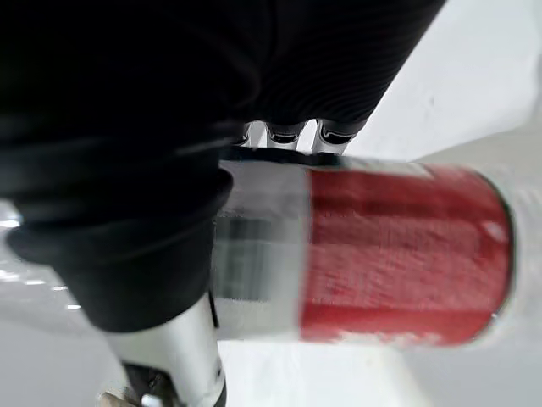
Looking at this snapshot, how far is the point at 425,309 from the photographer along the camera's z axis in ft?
0.261

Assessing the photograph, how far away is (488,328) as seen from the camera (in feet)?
0.276

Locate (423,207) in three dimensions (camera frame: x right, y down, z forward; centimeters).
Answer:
(5.0, -0.2, 8.0)

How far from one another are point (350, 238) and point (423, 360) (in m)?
0.090

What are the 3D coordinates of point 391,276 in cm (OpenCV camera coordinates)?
(3.8, 1.9, 7.7)

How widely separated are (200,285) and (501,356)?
0.383 ft

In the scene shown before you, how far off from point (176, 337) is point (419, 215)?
7.9cm

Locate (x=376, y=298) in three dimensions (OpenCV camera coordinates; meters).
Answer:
(0.034, 0.026, 0.077)

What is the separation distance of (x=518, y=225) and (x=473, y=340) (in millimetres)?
42

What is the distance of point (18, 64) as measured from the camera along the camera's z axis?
3.5cm

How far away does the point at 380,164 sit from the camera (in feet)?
0.302

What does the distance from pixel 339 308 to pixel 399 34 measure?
7.0cm

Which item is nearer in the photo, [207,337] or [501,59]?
[207,337]

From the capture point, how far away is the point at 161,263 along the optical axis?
56mm

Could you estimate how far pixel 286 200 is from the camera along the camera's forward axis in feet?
0.257

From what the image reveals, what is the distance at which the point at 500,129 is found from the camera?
0.112 m

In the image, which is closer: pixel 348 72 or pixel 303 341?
pixel 348 72

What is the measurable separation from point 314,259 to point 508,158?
0.336 feet

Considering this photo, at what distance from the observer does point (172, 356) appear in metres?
0.070

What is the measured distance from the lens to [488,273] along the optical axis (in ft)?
0.262

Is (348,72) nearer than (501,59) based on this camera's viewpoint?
Yes
